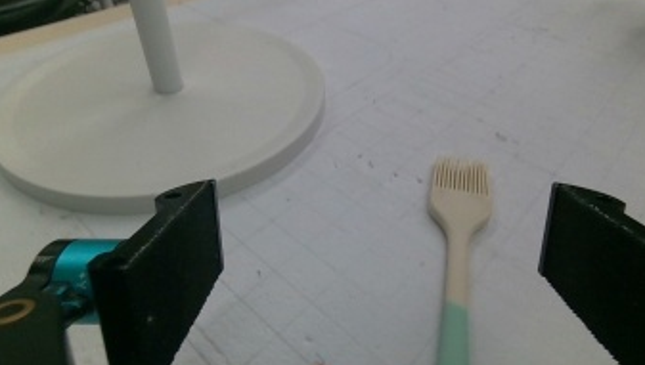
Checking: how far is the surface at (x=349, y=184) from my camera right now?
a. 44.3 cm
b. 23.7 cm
b
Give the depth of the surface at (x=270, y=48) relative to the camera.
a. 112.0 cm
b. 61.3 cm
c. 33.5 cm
c
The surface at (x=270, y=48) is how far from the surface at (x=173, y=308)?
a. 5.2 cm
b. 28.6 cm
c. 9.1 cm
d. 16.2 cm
b
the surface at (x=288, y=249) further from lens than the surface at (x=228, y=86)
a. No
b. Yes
a
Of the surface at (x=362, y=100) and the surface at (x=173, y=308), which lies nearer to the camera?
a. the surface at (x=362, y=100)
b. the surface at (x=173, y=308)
b
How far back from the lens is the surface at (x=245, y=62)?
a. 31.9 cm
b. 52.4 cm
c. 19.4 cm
a
